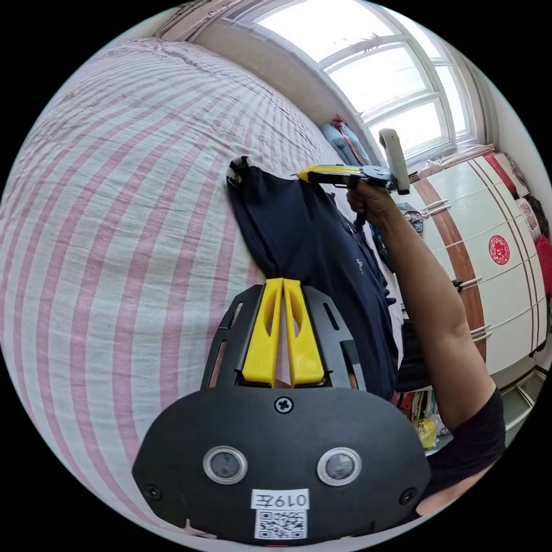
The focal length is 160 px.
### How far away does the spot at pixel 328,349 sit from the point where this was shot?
7 centimetres.

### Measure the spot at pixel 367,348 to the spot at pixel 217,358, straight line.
32 centimetres.

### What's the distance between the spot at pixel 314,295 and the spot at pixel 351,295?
22 centimetres.

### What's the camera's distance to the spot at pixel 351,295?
29 centimetres.

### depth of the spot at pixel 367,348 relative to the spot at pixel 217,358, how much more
22 centimetres.

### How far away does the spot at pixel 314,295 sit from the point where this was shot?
10 centimetres.

